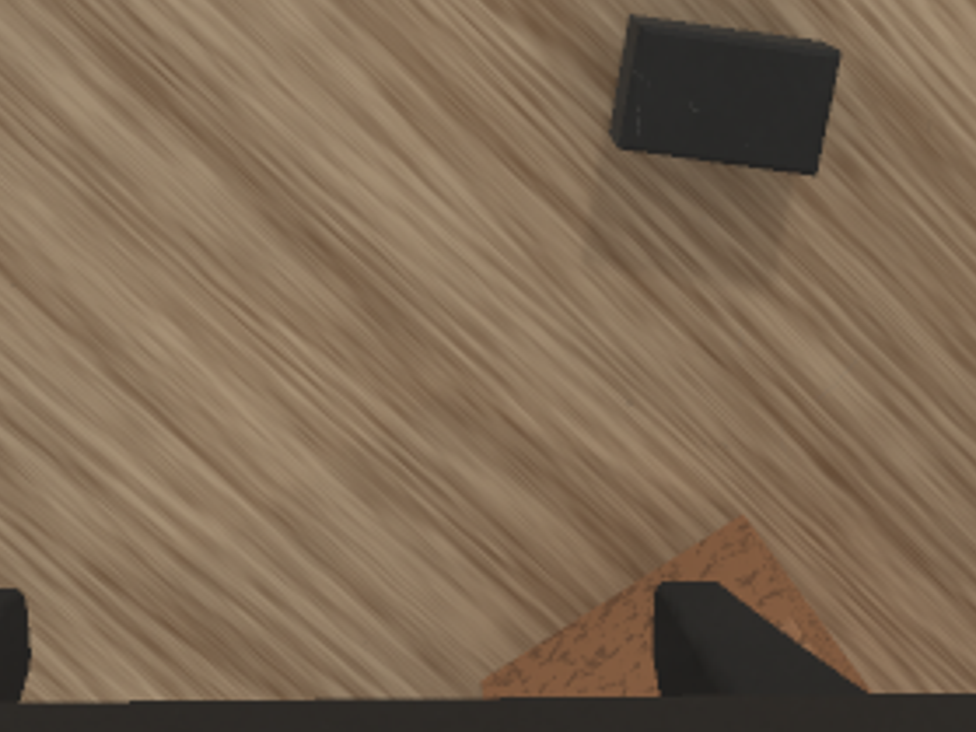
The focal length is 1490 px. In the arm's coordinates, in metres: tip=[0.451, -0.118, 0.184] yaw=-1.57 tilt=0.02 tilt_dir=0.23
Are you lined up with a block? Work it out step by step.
Block: pixel (722, 96)
Where the gripper would land: (394, 166)
Error right in the picture ≈ 0.075 m
Error up in the picture ≈ 0.019 m
Picture right, in the arm's axes = (cos(yaw), sin(yaw)) = (cos(-1.57), sin(-1.57)) = (0.001, -1.000)
Picture up, in the arm's axes = (-sin(yaw), cos(yaw)) = (1.000, 0.001)
Move = error right × picture right + error up × picture up = 0.075 × (0.001, -1.000) + 0.019 × (1.000, 0.001) = (0.019, -0.075) m
New position = tip + move = (0.451, -0.118) + (0.019, -0.075) = (0.470, -0.193) m
Length of the move = √(0.019² + (-0.075)²) = 0.077 m
Lined up (within 0.02 m)? 0.077 ≥ 0.02, so no
